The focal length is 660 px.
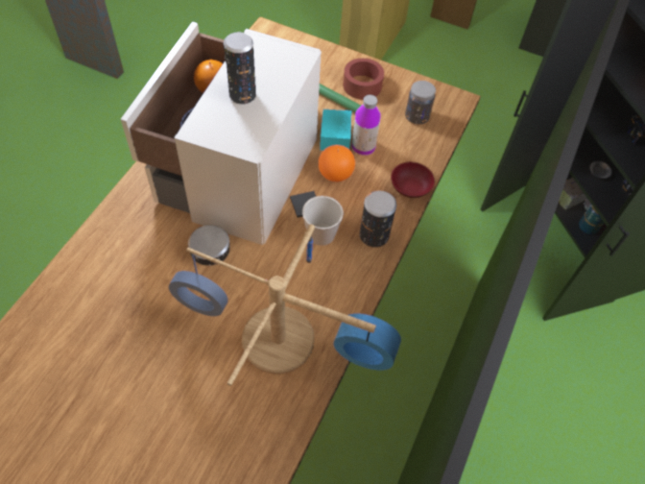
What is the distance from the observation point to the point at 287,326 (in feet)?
4.233

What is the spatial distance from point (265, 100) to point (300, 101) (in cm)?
8.6

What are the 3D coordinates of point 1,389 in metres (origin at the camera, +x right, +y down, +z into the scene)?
(-0.591, 0.271, 1.209)

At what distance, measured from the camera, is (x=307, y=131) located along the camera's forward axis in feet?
4.808

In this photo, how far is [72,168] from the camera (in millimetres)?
2541

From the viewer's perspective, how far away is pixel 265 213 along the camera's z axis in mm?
1334

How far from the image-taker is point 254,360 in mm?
1247

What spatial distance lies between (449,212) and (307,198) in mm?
1158

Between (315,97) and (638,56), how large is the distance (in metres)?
1.250

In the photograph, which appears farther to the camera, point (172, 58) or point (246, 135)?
point (172, 58)

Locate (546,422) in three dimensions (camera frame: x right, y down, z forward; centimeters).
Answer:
(70.7, 56.8, 207.0)

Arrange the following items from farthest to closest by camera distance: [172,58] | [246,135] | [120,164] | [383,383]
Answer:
[120,164] > [383,383] > [172,58] > [246,135]

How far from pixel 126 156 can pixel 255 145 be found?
60.39 inches

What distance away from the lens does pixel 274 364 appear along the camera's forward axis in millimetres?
1245

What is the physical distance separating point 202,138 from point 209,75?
0.245 m

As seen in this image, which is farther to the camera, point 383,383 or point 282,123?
point 383,383

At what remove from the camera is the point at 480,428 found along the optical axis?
204.9cm

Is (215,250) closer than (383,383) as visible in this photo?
Yes

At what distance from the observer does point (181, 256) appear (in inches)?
54.44

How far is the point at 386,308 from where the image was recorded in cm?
226.6

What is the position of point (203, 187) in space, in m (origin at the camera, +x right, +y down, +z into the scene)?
(-0.236, -0.108, 1.308)

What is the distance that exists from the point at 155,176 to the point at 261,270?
0.968 ft

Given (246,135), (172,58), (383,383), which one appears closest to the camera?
(246,135)
